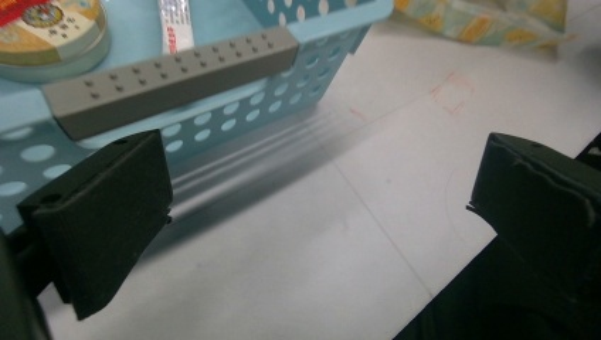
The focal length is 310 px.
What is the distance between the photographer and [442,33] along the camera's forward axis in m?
0.28

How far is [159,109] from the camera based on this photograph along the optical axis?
101mm

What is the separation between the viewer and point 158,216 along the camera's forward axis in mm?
80

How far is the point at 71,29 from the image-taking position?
16.4 cm

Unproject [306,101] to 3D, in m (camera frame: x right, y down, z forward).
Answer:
(0.004, -0.045, 0.199)

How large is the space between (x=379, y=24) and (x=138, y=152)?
26.3 centimetres

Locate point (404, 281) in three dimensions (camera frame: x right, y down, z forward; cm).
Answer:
(5.8, 6.2, 17.2)

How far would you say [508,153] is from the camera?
7.4 cm

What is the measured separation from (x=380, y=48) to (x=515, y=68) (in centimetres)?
14.4

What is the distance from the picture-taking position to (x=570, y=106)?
0.944 feet

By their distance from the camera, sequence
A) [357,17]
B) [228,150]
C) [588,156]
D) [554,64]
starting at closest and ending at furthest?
[357,17] → [228,150] → [588,156] → [554,64]

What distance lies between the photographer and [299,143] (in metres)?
0.20

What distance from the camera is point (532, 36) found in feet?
0.98

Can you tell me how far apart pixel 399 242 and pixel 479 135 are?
0.12 m

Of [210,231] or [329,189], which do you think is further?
[329,189]

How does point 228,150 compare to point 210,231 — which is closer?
point 210,231

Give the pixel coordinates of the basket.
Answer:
(298, 57)

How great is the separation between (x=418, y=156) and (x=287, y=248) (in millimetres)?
116
